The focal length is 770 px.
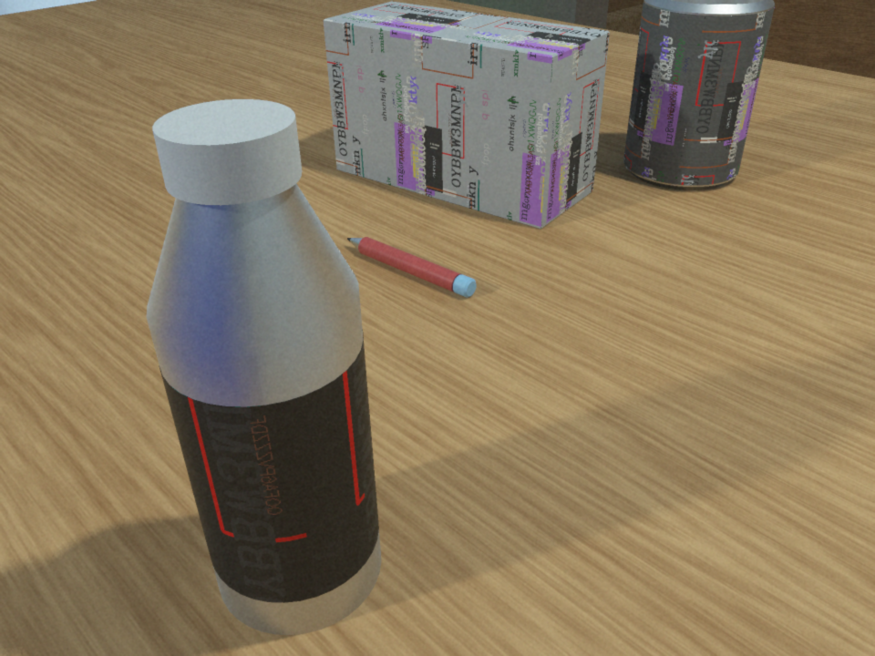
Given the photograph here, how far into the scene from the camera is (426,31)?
0.435 meters

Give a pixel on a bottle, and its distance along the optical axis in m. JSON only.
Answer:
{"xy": [264, 370], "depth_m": 0.171}

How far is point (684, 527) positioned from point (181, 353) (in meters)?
0.174

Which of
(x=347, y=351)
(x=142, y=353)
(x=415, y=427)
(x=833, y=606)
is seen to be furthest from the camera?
(x=142, y=353)

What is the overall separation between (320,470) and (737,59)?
368 mm

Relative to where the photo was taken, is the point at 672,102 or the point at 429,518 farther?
the point at 672,102

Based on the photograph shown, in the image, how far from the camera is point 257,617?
0.221 m

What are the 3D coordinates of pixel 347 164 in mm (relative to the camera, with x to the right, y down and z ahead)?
(-60, -109, 511)

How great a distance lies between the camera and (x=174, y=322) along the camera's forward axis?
6.72 inches

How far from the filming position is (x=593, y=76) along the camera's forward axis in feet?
1.417

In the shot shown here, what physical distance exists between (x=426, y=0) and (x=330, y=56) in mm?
589

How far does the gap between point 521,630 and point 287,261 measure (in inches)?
5.13

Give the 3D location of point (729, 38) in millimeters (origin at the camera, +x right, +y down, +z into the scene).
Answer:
(164, -162, 429)

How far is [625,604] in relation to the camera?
0.757ft

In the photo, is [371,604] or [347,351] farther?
[371,604]

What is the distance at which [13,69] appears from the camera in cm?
74.7

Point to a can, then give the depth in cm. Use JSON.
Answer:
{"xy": [694, 90], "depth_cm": 44.7}

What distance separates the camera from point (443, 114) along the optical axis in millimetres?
444

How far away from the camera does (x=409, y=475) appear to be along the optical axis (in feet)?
0.910
